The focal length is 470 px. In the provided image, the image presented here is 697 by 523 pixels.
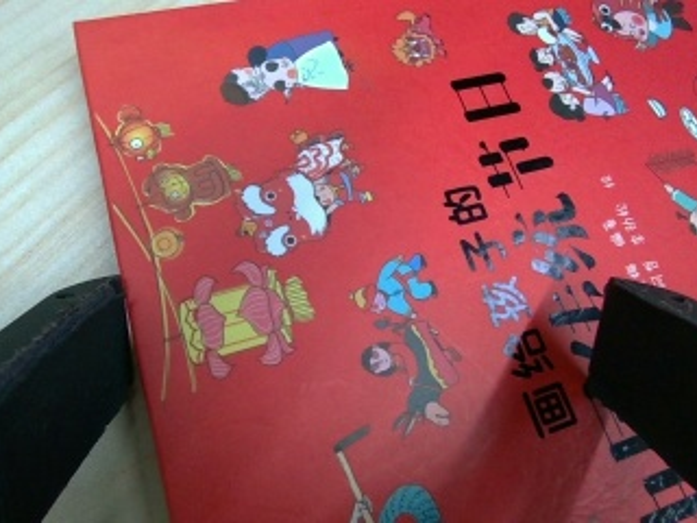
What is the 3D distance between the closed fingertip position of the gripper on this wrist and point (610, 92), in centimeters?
7.6

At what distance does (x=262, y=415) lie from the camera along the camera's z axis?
0.259 ft

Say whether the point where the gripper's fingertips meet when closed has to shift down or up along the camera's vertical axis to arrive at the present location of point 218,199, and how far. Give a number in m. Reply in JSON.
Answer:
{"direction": "up", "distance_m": 0.019}

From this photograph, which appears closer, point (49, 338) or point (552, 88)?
point (49, 338)

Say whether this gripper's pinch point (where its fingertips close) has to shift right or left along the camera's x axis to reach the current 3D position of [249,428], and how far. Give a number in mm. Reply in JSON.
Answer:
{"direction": "left", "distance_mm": 19}

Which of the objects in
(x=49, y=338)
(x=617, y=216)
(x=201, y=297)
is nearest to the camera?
(x=49, y=338)

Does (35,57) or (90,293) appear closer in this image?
(90,293)

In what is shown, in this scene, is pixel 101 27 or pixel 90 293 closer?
pixel 90 293

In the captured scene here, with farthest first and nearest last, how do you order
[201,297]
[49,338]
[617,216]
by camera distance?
[617,216] → [201,297] → [49,338]

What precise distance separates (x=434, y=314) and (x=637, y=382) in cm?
3.4

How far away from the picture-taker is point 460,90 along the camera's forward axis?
0.349 feet

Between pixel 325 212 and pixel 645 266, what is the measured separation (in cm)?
6.7

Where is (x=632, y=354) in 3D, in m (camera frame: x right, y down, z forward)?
(0.047, 0.015, 0.081)

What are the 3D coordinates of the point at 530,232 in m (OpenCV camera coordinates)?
(0.037, -0.006, 0.098)

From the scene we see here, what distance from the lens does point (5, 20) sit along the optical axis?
11.3 cm

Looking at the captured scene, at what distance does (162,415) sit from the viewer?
0.077 meters

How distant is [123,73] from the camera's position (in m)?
0.094

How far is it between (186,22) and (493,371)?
3.77 inches

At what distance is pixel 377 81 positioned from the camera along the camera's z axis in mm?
103

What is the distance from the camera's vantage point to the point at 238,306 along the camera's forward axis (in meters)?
0.084

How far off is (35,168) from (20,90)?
0.022 metres

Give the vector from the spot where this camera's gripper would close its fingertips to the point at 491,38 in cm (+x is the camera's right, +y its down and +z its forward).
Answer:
(3.2, -6.0, 0.0)

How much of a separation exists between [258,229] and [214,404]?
0.106 feet

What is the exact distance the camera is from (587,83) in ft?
0.376

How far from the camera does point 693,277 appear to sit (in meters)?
0.102

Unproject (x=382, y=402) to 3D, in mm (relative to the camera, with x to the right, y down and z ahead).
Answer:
(6, 25, 83)

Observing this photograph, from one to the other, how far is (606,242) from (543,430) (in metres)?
0.041
